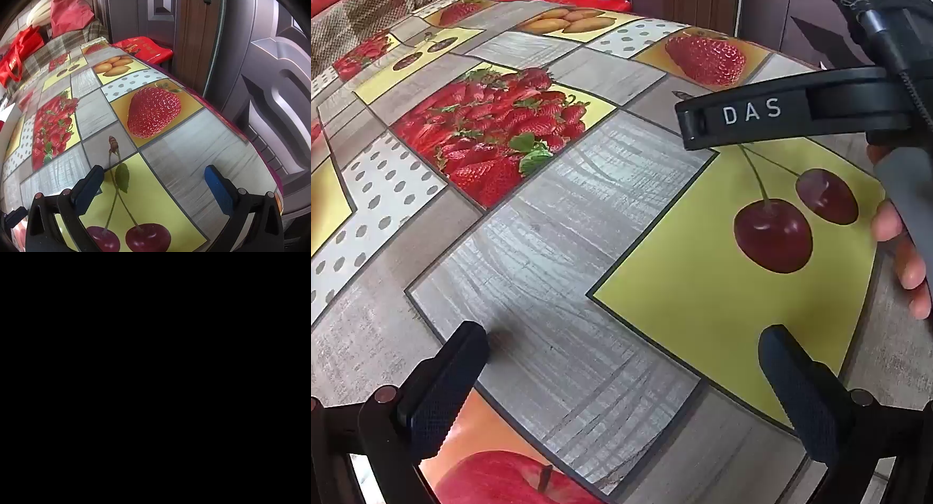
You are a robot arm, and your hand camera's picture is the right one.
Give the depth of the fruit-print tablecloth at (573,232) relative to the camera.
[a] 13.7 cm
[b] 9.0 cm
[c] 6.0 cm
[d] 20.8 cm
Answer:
a
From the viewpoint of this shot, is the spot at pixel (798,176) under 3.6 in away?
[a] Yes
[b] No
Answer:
b
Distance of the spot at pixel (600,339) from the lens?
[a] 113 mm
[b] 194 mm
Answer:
a
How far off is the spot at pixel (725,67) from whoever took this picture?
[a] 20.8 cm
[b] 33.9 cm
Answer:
a
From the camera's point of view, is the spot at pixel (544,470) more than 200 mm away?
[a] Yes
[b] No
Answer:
b
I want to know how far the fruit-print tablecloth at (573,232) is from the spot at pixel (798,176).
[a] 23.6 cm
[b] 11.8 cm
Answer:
b
